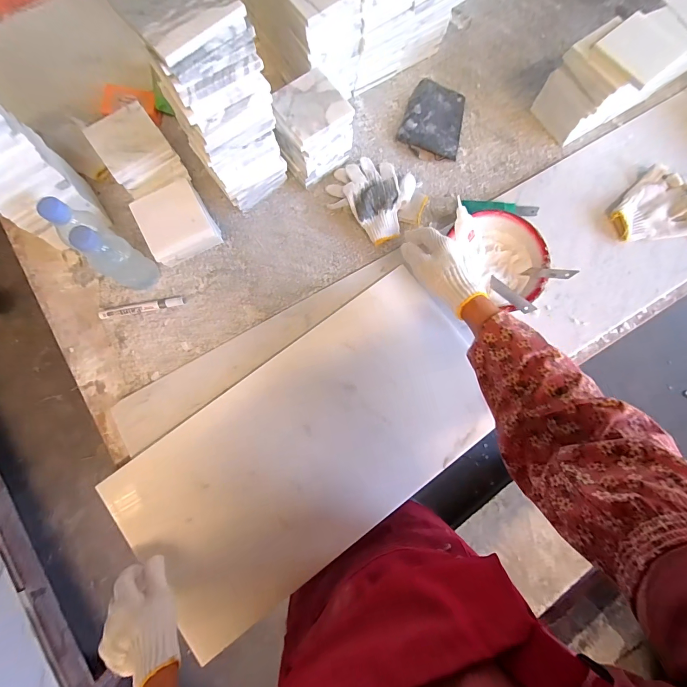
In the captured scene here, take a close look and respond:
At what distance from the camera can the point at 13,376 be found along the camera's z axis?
140.6 centimetres

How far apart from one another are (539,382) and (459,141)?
1.735 ft

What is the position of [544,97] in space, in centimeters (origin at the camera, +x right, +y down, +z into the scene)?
(37.5, -45.9, 63.4)

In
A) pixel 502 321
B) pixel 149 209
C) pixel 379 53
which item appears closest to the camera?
pixel 502 321

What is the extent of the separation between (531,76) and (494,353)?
66.0 cm

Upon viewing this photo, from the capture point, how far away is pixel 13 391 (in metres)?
1.39

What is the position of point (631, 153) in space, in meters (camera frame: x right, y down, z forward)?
(0.557, -0.368, 0.658)

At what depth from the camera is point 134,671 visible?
402mm

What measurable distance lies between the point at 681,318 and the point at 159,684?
203.5 centimetres

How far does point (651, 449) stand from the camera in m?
0.29

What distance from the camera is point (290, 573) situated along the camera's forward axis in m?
0.51

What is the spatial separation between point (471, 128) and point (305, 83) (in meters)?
0.34

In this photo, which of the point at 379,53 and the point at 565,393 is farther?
the point at 379,53

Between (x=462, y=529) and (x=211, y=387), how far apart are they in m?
0.99

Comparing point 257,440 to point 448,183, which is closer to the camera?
point 257,440

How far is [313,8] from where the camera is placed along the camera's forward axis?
0.49 m

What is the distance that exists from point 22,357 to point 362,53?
1737mm

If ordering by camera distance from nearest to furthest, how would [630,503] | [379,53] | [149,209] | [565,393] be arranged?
[630,503]
[565,393]
[149,209]
[379,53]

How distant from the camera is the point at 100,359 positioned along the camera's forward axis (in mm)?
592

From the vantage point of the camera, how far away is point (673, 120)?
2.264 feet

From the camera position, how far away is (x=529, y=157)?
66.5cm

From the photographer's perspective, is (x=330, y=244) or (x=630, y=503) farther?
(x=330, y=244)

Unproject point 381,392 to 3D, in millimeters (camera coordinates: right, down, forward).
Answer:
(63, 82, 566)
